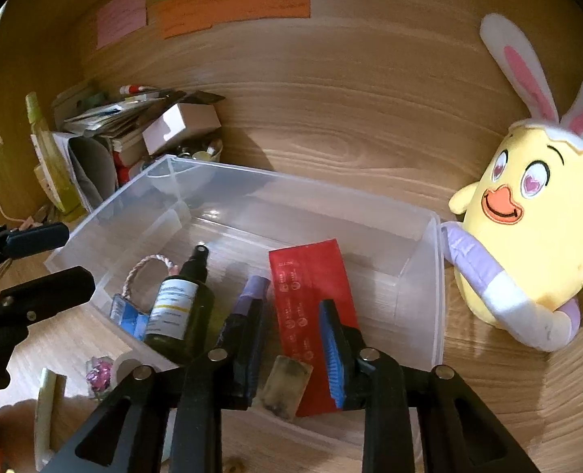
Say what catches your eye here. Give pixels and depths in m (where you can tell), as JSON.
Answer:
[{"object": "clear plastic bin", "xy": [432, 284]}, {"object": "yellow plush chick", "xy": [545, 228]}, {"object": "small amber block", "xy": [287, 386], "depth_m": 0.132}, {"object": "purple tube", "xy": [250, 296]}, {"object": "dark spray bottle", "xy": [181, 305], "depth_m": 0.142}, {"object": "red box", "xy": [315, 296]}]

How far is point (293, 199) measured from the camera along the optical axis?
0.662 ft

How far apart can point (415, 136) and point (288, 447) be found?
292mm

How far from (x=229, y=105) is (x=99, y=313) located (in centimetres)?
27.3

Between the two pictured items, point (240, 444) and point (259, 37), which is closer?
point (240, 444)

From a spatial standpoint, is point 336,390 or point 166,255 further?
point 166,255

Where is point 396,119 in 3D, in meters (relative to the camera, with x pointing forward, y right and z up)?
(0.222, 0.108, 0.121)

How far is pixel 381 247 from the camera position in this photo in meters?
0.199

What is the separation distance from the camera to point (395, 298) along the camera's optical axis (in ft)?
0.642

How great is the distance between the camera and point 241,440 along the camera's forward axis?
11.7cm

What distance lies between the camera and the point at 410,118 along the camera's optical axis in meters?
0.214

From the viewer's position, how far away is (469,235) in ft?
0.478

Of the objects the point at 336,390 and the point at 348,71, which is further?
the point at 348,71

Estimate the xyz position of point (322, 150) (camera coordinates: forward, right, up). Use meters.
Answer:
(0.278, 0.036, 0.100)

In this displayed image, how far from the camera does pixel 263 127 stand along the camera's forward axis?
0.284 metres

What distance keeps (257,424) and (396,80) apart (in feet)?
1.011

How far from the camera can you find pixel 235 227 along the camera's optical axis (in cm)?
25.5

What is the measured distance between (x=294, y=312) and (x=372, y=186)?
18.6 cm
